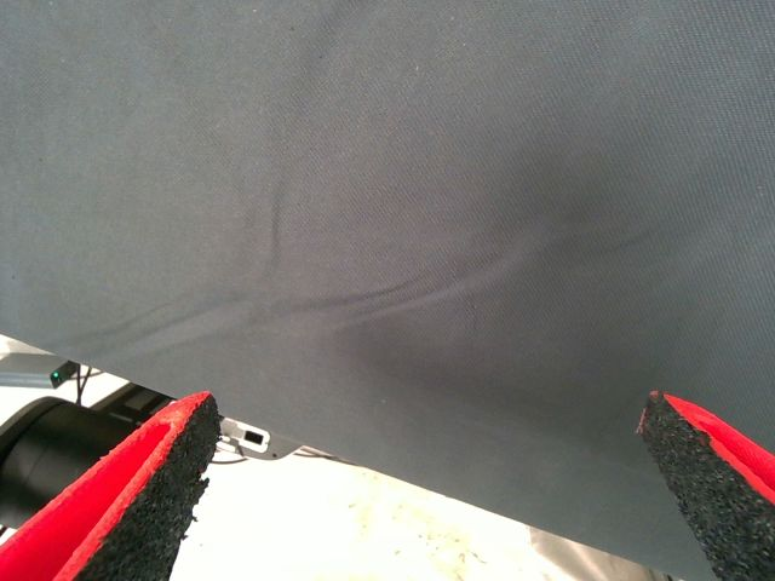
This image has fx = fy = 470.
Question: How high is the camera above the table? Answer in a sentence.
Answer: The camera is at 6.1 inches.

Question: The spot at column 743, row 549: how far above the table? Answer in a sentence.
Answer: It's 3.9 inches up.

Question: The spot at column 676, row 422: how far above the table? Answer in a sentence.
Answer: It's 3.1 inches up.

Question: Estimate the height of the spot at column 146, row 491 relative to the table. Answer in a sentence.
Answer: It's 4.2 inches up.

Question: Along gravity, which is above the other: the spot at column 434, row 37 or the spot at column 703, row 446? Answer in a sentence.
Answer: The spot at column 703, row 446 is higher.

